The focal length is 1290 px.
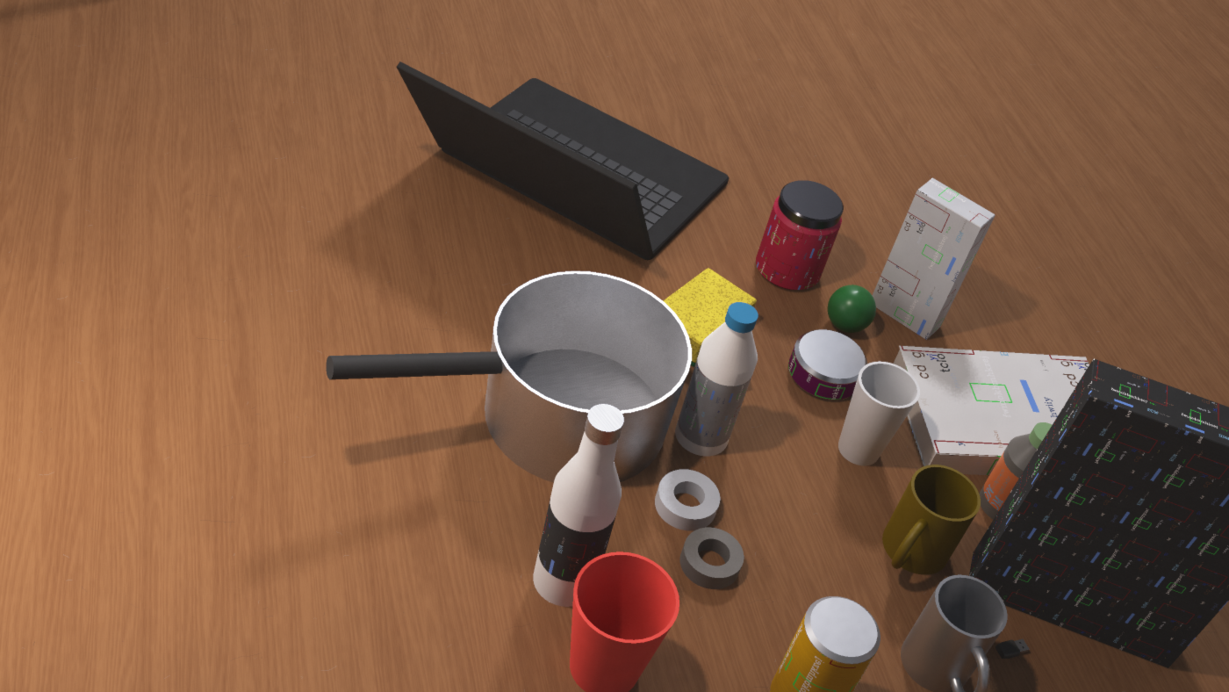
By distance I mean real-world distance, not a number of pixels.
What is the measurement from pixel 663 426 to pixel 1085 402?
0.41 metres

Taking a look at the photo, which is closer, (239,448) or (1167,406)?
(1167,406)

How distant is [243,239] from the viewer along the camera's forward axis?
1471 mm

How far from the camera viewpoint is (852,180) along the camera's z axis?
1763mm

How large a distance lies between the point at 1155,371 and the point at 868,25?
77.8 cm

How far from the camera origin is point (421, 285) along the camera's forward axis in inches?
57.80

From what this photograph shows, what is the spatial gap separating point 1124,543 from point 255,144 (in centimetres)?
108.7

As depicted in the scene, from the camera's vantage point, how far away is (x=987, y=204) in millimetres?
1779

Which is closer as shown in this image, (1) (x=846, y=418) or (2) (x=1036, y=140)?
(1) (x=846, y=418)

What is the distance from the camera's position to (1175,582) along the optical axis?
1.19m

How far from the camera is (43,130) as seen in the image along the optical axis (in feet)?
5.06

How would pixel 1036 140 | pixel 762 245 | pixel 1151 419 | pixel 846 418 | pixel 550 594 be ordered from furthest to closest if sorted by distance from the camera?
pixel 1036 140
pixel 762 245
pixel 846 418
pixel 550 594
pixel 1151 419

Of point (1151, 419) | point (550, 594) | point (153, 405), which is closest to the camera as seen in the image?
point (1151, 419)

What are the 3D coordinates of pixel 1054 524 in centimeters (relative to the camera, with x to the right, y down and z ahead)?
(40.8, 16.6, 119.9)

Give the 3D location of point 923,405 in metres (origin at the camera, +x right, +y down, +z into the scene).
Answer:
(0.342, 0.065, 1.426)

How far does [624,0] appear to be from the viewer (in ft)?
6.55

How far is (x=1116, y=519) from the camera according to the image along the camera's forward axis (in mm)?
1170

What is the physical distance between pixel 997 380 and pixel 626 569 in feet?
1.89

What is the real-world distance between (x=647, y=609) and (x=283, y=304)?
55.1 centimetres

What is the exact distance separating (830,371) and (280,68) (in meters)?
0.84

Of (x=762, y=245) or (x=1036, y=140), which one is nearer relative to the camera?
(x=762, y=245)

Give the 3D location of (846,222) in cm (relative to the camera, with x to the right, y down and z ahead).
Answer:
(30.4, -16.2, 169.3)

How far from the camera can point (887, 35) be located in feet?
6.77
